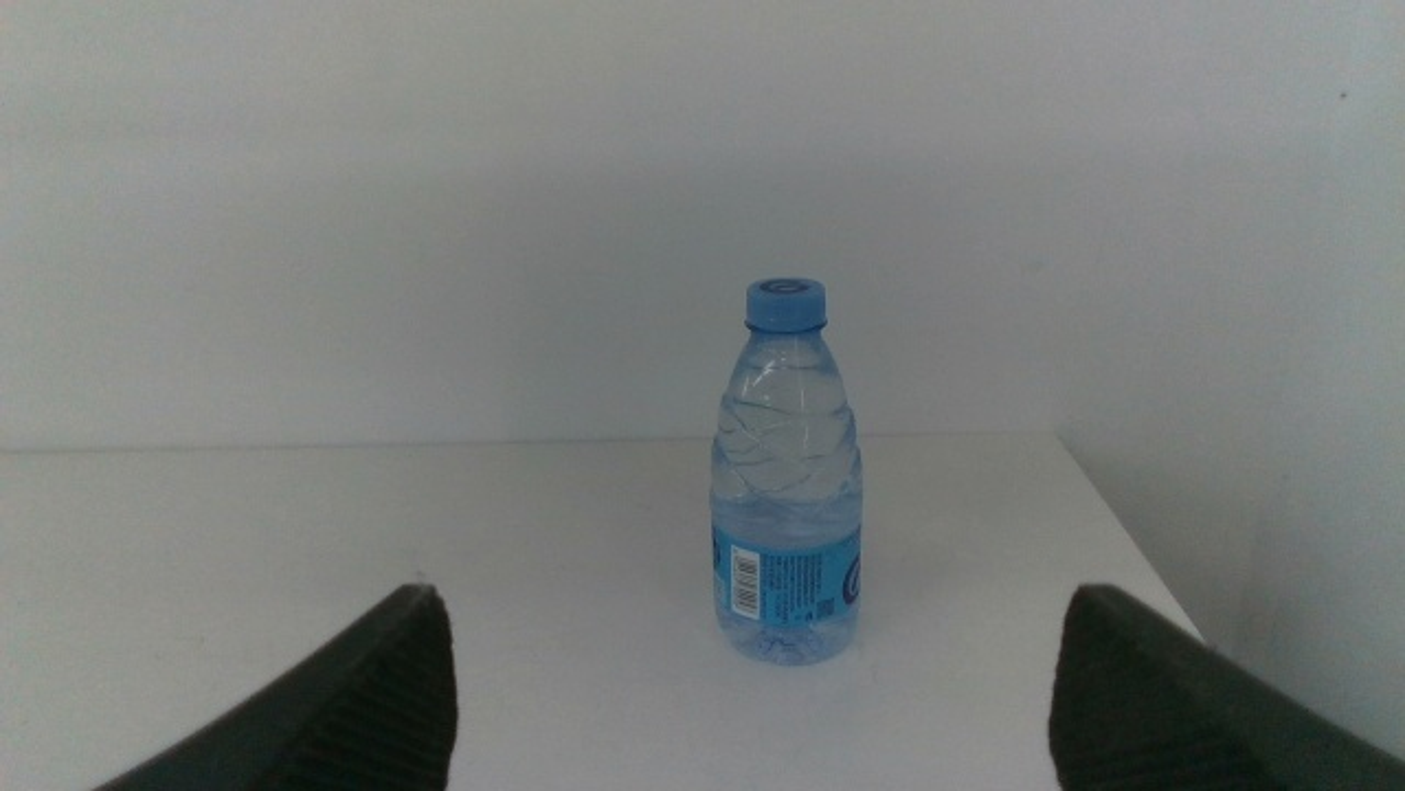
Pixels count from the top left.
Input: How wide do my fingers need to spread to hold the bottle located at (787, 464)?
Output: The bottle located at (787, 464): about 6.0 cm.
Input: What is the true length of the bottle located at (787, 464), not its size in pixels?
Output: around 16.2 cm
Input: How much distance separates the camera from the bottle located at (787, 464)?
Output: Depth: 39.3 cm.
